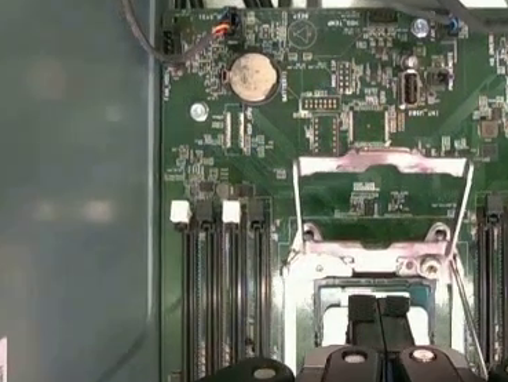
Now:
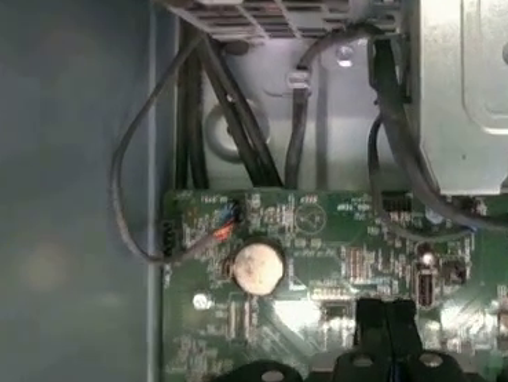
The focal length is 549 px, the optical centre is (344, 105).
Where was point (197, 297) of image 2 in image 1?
[195, 108]
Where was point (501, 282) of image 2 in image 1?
[483, 92]
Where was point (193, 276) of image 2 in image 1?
[191, 89]
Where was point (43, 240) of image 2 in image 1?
out of view
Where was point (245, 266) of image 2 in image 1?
[241, 75]
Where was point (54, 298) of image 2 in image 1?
[65, 20]
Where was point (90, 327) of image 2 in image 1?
[96, 79]
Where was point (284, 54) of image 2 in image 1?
out of view
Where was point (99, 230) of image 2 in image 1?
out of view
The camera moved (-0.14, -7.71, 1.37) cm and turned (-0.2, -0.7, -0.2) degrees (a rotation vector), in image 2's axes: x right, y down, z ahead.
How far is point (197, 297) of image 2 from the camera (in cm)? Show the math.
Same point in image 1: (195, 108)
Lens distortion: small
Without the rotation = (195, 108) rotated by (0.2, 0.7, 0.2) degrees = (202, 106)
Shift in y = 106 - 297 = -191 px
Pixels from centre = 106 - 105 = 1 px
Depth = (focal length * move down - pixels from centre * move ahead) / shift = (549 * (-7.71) - 1 * 1.37) / (-191) = (-4232.79 - 1.37) / (-191) = -4234.16 / (-191) = 22.2 cm
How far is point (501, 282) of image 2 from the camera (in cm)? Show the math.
Same point in image 1: (483, 92)
Lens distortion: small
Without the rotation = (483, 92) rotated by (0.2, 0.7, 0.2) degrees = (490, 91)
Shift in y = 91 - 282 = -191 px
Pixels from centre = 91 - 105 = -14 px
Depth = (focal length * move down - pixels from centre * move ahead) / shift = (549 * (-7.71) - (-14) * 1.37) / (-191) = (-4232.79 - (-19.18)) / (-191) = -4213.61 / (-191) = 22.1 cm
